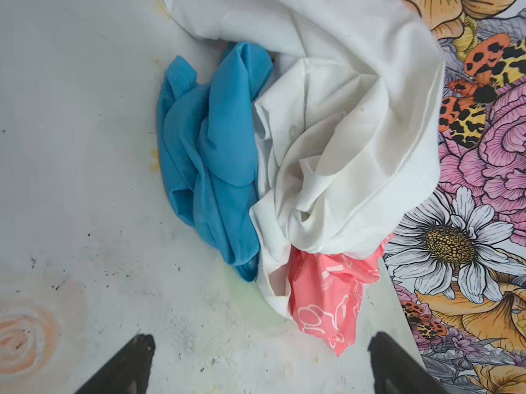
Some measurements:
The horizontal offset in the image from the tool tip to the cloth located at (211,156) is 4 cm left.
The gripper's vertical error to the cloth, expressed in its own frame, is 3 cm up.
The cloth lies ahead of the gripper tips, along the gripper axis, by 12 cm.
